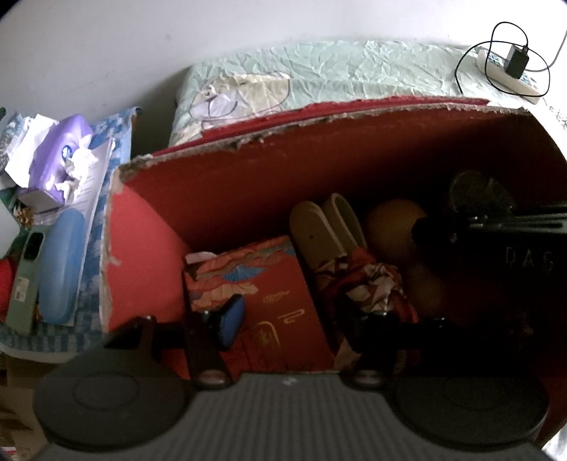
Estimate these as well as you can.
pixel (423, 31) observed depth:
38.9 cm
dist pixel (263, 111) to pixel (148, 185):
23.1 cm
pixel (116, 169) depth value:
11.4 cm
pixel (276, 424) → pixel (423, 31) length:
65.8 cm
